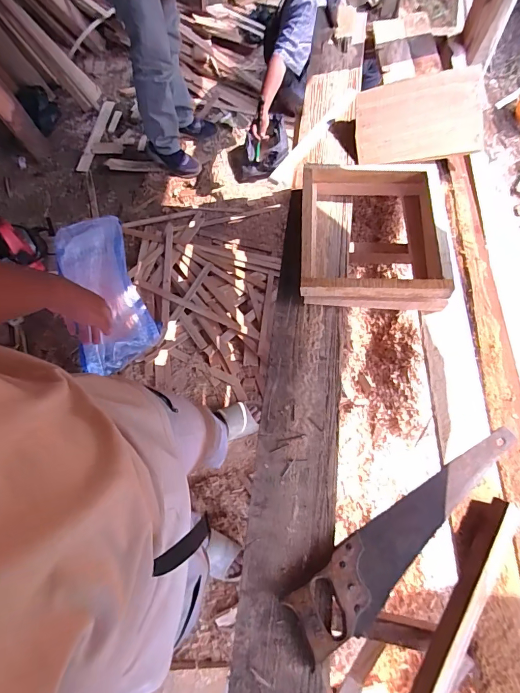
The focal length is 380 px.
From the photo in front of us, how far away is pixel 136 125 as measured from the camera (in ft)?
6.098

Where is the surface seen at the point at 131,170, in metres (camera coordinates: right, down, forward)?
(-0.597, -0.817, 1.781)

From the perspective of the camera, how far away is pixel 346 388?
120.3cm

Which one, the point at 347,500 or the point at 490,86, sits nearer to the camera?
the point at 347,500

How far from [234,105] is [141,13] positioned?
660 millimetres

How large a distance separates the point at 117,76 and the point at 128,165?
2.242ft

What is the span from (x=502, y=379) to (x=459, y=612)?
0.413 m

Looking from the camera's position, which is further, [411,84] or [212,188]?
[212,188]

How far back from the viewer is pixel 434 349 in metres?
0.775

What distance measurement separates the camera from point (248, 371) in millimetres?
1435

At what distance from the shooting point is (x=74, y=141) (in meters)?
1.878

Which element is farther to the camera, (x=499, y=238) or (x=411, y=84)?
(x=499, y=238)

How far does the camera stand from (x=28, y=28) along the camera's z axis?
6.164ft

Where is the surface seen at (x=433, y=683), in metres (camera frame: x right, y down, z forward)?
(0.252, 0.489, 0.556)

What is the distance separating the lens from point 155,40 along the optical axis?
1338 mm

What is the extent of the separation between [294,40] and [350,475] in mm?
1575

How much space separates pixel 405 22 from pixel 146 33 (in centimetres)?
84.7

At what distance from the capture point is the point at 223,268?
160.2 centimetres

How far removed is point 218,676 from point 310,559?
2.260ft

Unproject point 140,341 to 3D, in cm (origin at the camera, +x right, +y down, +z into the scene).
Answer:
(-45.0, -1.8, 144.5)

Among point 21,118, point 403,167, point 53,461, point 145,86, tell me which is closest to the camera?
point 53,461

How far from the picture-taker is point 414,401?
3.584 feet

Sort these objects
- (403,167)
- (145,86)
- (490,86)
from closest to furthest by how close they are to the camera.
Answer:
(403,167), (145,86), (490,86)
